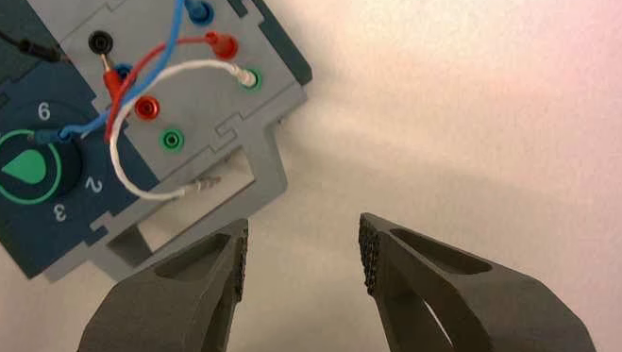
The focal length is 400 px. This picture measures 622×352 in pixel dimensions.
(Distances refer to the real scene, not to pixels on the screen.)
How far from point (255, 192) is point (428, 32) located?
150mm

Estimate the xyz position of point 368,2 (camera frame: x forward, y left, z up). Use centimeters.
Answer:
(25.3, -3.6, 11.1)

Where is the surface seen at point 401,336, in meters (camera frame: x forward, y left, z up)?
(0.113, -0.024, -0.043)

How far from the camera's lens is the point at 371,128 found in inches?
10.53

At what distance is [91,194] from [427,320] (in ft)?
0.67

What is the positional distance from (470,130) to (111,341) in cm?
24.9

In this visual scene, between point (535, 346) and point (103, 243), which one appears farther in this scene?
point (103, 243)

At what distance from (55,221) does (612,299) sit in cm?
35.7

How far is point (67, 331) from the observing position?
0.28m

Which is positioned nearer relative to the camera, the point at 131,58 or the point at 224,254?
the point at 224,254

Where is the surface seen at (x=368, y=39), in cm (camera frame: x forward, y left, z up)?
(25.8, -3.7, 8.9)

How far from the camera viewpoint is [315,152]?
267mm

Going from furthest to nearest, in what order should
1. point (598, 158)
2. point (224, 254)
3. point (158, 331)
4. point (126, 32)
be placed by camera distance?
point (598, 158)
point (126, 32)
point (224, 254)
point (158, 331)

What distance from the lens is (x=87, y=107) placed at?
22.6cm

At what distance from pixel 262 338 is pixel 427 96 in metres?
0.20

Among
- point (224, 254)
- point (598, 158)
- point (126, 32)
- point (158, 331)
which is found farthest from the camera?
point (598, 158)

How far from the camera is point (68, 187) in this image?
0.23 metres

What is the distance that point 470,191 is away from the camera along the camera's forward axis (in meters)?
0.27

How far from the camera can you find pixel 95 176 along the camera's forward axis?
23.2 centimetres

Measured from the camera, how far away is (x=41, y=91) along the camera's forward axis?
225 millimetres

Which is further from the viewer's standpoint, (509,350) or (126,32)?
(126,32)

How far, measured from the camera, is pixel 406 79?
0.26 metres

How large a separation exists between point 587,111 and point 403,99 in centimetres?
11.2
